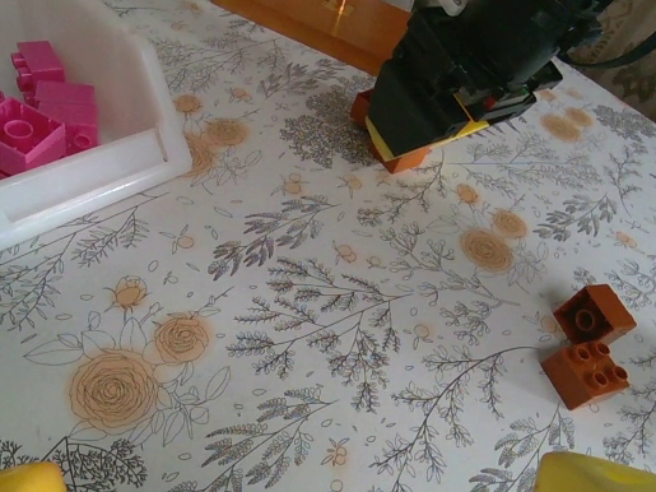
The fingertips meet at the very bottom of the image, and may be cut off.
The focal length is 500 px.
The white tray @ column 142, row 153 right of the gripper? no
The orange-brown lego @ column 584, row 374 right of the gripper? yes
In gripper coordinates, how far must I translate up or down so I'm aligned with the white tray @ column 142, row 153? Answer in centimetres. up 3 cm
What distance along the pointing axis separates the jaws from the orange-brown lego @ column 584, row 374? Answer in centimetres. around 16 cm
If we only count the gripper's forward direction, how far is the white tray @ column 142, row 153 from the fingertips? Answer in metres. around 0.21 m
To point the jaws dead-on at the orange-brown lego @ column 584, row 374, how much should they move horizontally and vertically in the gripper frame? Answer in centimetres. right 16 cm, down 9 cm
